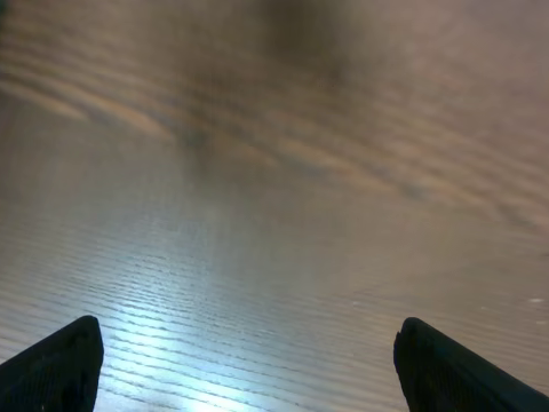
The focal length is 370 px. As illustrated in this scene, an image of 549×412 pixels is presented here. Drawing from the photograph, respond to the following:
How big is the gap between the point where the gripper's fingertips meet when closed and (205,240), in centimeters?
16.3

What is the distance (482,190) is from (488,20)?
12.6cm

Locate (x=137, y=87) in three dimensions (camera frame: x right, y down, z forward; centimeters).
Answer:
(-9.1, -7.9, 24.1)

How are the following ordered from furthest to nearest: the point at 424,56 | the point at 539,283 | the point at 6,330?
the point at 539,283 > the point at 424,56 > the point at 6,330

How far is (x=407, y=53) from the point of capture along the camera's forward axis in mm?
274

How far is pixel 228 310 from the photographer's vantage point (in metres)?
0.26

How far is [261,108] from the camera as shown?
0.840 ft

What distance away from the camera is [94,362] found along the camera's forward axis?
0.09 metres

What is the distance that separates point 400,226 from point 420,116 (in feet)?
0.27

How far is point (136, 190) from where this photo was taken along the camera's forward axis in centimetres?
24.3

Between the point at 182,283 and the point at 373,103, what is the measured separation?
184 mm

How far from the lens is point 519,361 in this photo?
0.30m

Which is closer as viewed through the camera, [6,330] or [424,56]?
[6,330]

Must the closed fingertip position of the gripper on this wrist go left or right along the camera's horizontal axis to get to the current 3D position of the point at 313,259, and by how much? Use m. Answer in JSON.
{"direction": "right", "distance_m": 0.035}

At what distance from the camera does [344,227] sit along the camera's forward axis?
269 millimetres

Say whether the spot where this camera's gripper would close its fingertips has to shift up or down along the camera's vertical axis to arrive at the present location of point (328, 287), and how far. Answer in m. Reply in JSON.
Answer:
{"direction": "down", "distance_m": 0.024}

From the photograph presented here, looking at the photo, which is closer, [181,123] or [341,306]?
[181,123]

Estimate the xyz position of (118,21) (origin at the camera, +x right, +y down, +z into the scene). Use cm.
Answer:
(-10.4, -12.2, 23.7)

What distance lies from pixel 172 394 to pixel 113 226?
0.12 metres

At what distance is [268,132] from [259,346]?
150 millimetres

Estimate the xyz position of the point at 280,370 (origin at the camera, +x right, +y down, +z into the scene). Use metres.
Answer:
(0.004, 0.117, 0.265)

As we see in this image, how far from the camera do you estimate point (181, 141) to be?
247mm

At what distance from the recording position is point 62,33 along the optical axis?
0.23m

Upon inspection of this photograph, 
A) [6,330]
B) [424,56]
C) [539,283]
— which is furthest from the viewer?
[539,283]

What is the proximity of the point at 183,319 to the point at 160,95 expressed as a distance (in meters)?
0.15

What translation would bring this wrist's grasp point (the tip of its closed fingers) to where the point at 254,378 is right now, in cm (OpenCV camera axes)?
(-0.6, 8.8, 16.6)

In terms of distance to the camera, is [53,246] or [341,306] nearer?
[53,246]
